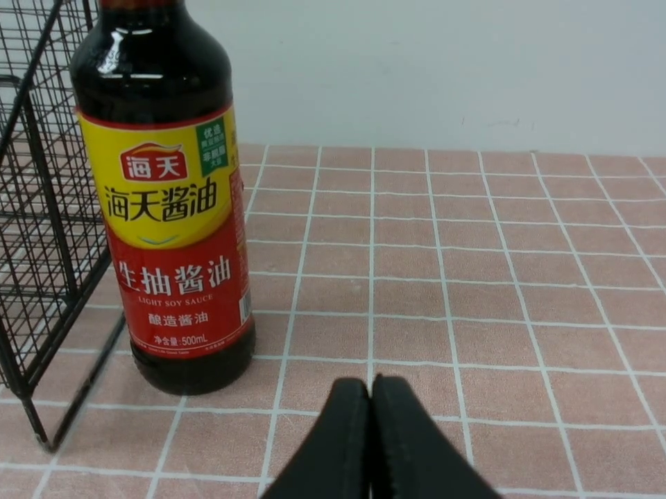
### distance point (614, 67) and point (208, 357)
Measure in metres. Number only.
0.439

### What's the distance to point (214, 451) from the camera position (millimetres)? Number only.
307

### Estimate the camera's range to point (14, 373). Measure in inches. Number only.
11.3

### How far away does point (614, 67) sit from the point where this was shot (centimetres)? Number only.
54.8

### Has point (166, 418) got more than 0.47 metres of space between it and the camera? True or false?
False.

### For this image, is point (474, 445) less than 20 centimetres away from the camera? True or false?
False.

